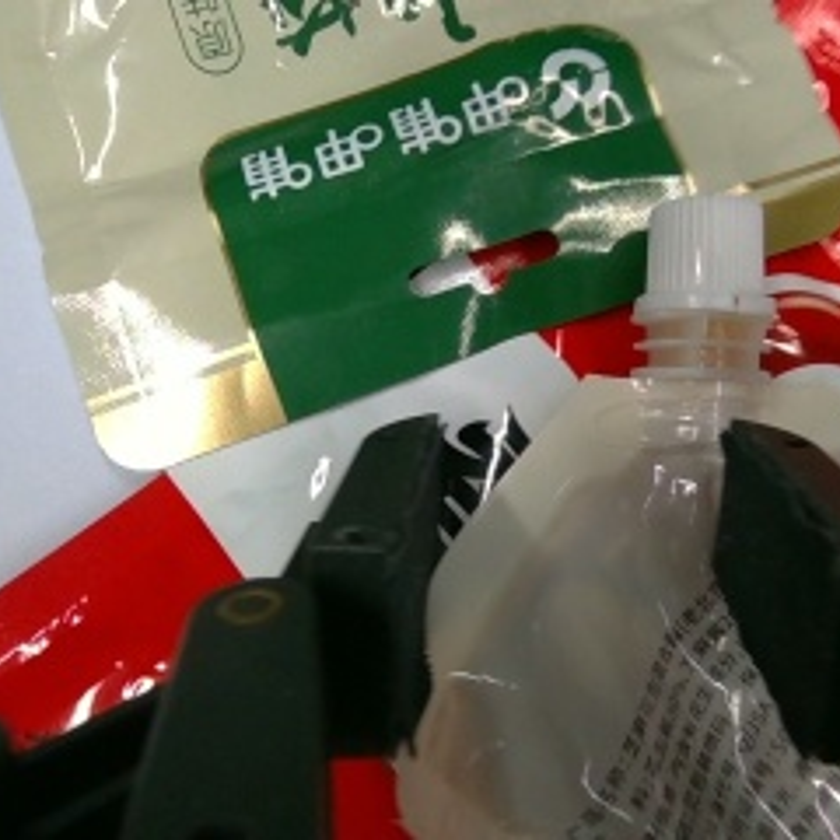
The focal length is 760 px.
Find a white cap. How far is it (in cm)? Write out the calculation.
Position in the image: (705, 246)
Opposite edges: (649, 259), (761, 253)
Span in the image = √((761 - 649)² + (259 - 253)²) = 112 px
Physical span ≈ 1.4 cm
Distance from the camera = focal length · physical span / span in the image = 760 · 1.4 / 112 = 9.5 cm
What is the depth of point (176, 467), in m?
0.115
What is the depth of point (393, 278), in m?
0.118
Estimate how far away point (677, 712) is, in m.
0.090
